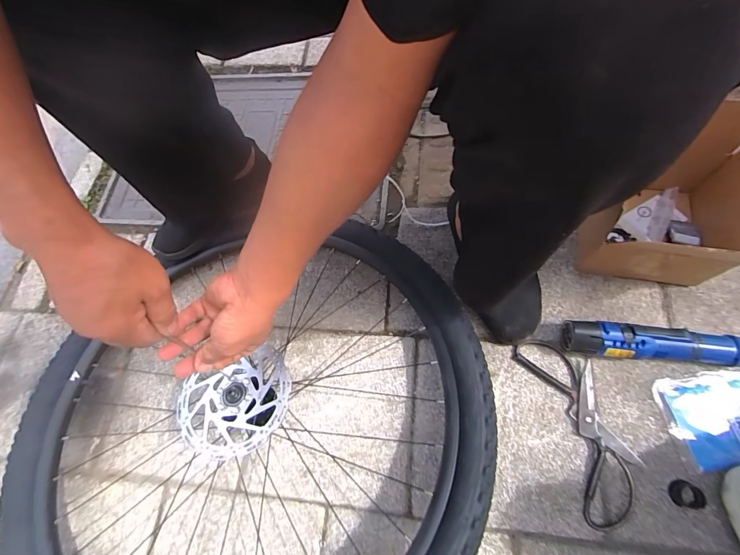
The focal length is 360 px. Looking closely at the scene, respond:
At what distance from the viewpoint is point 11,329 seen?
68.8cm

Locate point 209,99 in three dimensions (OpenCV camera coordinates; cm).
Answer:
(-22.2, -24.6, 50.2)

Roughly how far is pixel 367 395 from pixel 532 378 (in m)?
0.249

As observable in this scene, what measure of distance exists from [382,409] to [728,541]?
44.6 centimetres

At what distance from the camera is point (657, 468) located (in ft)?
1.571

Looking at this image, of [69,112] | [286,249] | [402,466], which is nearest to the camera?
[286,249]

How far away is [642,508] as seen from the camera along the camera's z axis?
1.521 feet

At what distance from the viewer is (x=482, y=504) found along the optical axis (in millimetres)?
414

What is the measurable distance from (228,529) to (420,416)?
1.038 ft

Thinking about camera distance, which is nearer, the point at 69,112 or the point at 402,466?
the point at 69,112

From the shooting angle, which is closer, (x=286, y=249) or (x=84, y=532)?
(x=286, y=249)

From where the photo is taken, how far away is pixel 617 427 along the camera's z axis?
1.653 ft

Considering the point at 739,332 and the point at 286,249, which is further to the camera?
the point at 739,332

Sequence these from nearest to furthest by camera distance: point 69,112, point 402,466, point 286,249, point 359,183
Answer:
point 359,183 < point 286,249 < point 69,112 < point 402,466

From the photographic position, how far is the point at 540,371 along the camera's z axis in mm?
543

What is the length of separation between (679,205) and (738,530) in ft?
1.520

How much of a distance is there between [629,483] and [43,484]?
0.781 metres

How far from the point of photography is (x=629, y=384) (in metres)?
0.524

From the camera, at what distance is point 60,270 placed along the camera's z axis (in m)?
0.292

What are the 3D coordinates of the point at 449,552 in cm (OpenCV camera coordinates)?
(9.0, 31.0, 41.0)

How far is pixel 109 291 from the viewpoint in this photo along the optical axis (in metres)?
0.310

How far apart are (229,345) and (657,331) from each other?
1.834 ft

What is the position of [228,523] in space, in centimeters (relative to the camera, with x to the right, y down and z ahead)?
(-20.2, 35.2, 51.9)
